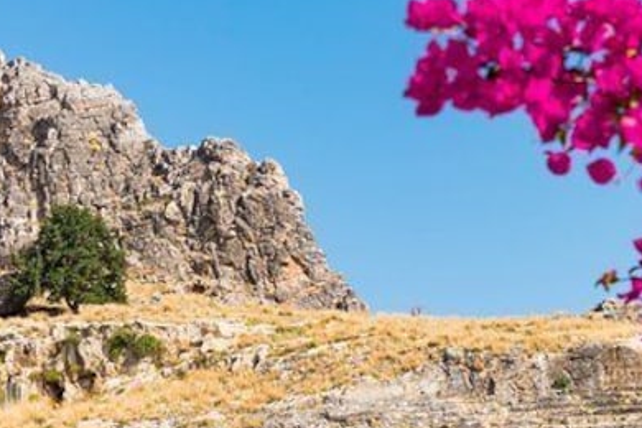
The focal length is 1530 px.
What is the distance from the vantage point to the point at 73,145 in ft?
226

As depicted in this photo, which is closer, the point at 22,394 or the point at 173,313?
the point at 22,394

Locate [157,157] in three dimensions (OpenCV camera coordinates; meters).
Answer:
(-7.47, -2.59, 69.36)

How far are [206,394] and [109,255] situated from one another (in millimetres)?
15738

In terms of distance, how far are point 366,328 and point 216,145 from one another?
1944 centimetres

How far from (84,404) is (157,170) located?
79.8ft

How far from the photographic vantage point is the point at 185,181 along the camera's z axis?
67307 millimetres

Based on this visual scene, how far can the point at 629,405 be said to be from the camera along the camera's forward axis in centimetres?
4005

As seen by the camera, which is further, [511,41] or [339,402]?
[339,402]

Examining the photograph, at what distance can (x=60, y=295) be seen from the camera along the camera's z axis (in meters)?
57.8

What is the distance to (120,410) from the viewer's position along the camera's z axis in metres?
44.2

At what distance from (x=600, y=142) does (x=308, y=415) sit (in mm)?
38090

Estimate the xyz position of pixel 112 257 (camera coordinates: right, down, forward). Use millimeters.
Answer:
(-8143, 1705, 59536)

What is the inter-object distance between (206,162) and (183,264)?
551cm

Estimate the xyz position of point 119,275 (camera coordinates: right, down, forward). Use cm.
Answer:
(-786, 240, 5938)

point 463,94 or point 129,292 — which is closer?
point 463,94

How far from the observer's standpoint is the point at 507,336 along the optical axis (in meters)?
47.2

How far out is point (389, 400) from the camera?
43049 mm

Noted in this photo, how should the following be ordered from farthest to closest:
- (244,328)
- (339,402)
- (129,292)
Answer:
(129,292) > (244,328) > (339,402)

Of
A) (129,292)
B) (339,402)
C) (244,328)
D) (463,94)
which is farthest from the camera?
(129,292)

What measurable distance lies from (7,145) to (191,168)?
360 inches

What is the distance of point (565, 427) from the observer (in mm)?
39401

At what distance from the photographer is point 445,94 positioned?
150 inches
